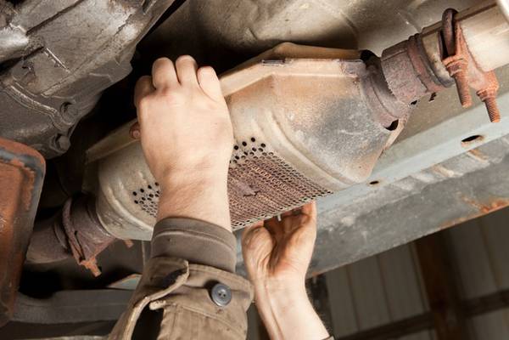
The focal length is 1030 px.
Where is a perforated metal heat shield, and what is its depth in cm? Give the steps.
Position in the image: (271, 141)
Endpoints: (98, 202), (368, 103)
Apparent size = √((368 - 98)² + (202 - 103)²) = 288 px
Physical size ≈ 31.5 cm
Depth = focal length · physical size / apparent size = 1030 · 31.5 / 288 = 112.7 cm
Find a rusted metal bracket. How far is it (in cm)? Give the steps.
Position in the image: (467, 68)
Endpoints: (442, 16), (495, 121)
Apparent size = √((495 - 442)² + (121 - 16)²) = 118 px
Physical size ≈ 11.9 cm
Depth = focal length · physical size / apparent size = 1030 · 11.9 / 118 = 103.9 cm
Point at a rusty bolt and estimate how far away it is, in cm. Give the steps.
Position in the image: (461, 80)
Endpoints: (455, 59), (467, 106)
Apparent size = √((467 - 455)² + (106 - 59)²) = 49 px
Physical size ≈ 4.9 cm
Depth = focal length · physical size / apparent size = 1030 · 4.9 / 49 = 103.0 cm
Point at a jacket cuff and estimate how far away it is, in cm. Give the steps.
Position in the image: (195, 242)
Endpoints: (153, 233), (235, 252)
Apparent size = √((235 - 153)² + (252 - 233)²) = 84 px
Physical size ≈ 8.2 cm
Depth = focal length · physical size / apparent size = 1030 · 8.2 / 84 = 100.5 cm
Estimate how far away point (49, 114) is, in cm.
119.4
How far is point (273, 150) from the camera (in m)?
1.109
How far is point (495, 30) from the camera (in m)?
1.033
